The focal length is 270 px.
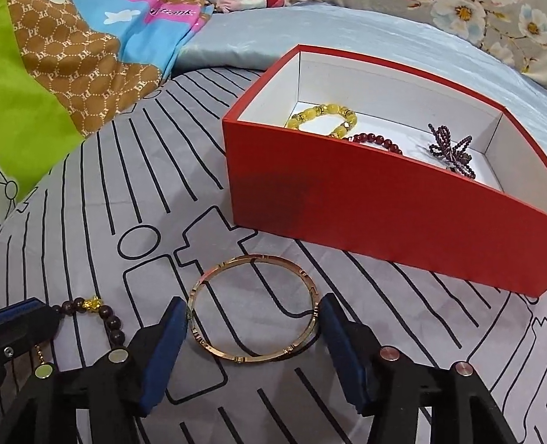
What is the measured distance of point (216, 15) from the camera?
56.9cm

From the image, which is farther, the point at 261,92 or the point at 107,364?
the point at 261,92

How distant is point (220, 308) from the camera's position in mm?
121

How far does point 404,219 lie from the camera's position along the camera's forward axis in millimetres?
113

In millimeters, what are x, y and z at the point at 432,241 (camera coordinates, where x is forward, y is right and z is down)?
(118, 79, 8)

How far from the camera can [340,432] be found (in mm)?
85

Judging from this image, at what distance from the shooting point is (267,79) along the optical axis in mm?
152

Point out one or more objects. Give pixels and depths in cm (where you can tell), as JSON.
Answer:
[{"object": "red bead strand", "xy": [375, 140]}, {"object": "red box", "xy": [384, 203], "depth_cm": 11.1}, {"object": "gold bangle", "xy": [257, 308]}, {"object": "yellow bead bracelet", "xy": [322, 116]}]

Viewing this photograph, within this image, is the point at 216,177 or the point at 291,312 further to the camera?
the point at 216,177

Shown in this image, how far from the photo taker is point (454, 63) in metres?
0.42

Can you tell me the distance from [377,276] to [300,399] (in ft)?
0.24

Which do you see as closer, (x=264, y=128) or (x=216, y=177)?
(x=264, y=128)

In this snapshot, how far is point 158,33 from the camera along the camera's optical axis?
1.080ft

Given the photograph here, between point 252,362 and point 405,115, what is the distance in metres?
0.26

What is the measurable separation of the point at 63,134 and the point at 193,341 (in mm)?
288

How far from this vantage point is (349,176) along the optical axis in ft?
0.35

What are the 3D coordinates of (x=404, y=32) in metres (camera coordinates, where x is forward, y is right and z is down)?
(0.596, 0.403, -0.568)

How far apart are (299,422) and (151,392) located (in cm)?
6.2
